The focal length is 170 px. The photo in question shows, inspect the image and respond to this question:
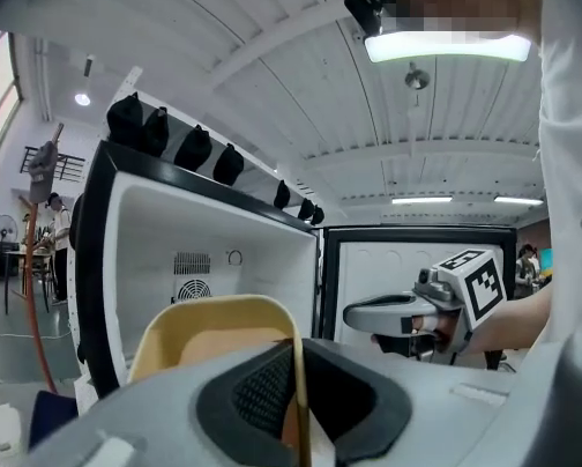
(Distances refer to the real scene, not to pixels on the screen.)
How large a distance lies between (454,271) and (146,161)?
0.335 metres

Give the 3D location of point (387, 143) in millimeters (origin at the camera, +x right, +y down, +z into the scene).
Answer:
(1460, -1417, 2370)

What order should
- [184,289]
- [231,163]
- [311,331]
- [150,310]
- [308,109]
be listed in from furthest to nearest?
1. [308,109]
2. [231,163]
3. [311,331]
4. [184,289]
5. [150,310]

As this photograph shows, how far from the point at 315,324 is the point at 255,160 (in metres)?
1.227

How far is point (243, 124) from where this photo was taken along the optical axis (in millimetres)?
2024

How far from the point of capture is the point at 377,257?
1.114 feet

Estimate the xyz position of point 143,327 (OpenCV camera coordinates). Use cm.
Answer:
(-28.6, 17.1, 24.7)

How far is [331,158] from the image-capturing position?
112.87 inches

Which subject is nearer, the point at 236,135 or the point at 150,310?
the point at 150,310

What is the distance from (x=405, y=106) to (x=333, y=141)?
1.160 m

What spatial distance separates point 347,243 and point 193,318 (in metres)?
0.325

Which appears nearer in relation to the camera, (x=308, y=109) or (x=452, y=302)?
(x=452, y=302)

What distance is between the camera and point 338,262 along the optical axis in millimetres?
369

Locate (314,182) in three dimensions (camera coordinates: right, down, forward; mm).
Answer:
(472, -1046, 3477)

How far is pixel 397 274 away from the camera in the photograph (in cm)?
31.2

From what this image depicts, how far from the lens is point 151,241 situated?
286 millimetres

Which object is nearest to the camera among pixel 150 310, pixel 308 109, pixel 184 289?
pixel 150 310

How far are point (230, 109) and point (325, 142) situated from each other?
1.464 meters

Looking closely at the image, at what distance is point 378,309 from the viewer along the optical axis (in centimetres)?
17.0

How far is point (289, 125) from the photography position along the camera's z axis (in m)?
2.293

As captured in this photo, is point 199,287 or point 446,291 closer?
point 446,291

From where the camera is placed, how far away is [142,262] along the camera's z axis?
0.268 m

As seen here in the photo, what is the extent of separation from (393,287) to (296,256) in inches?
9.24
